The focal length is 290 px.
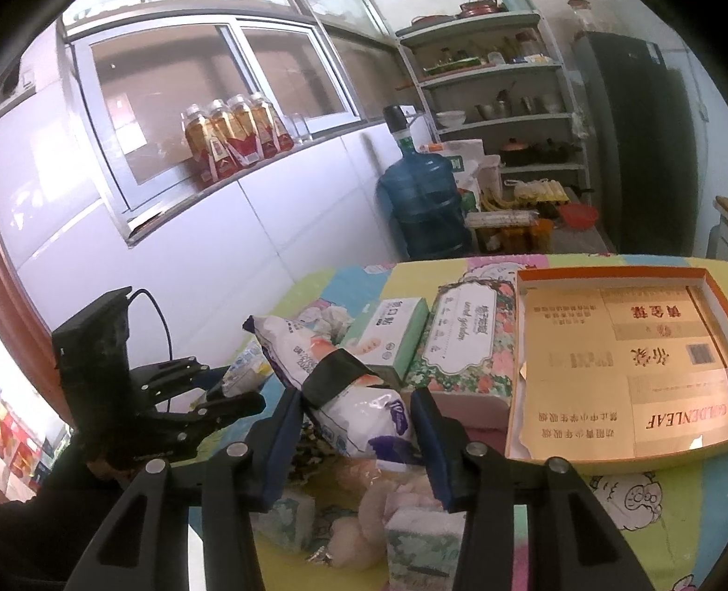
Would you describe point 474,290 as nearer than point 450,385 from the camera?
No

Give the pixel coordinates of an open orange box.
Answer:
[714,292]

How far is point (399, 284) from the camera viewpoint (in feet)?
1.44

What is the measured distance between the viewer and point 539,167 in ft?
4.77

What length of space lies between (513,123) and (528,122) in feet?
0.39

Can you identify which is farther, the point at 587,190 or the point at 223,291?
the point at 587,190

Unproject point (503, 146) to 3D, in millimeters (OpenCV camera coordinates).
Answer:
(966, -1056, 1633)

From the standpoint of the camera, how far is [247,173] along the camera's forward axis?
0.53 metres

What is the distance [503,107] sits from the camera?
1.41 metres

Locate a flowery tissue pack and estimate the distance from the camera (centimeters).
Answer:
(463, 338), 21.5 centimeters

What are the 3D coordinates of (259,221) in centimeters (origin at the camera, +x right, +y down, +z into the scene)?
(-21.5, -15.7, 55.6)

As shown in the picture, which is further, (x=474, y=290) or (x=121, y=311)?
(x=474, y=290)

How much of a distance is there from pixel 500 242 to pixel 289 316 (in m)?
0.77

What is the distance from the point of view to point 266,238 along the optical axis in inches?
22.44

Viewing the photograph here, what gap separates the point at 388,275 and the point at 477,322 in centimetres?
26.2

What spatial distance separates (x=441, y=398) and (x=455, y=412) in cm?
2.0

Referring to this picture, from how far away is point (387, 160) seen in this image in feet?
3.47

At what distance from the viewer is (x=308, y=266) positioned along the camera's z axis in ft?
2.21

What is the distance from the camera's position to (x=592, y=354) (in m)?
0.20

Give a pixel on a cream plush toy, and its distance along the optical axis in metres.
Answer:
(361,530), 0.131 metres
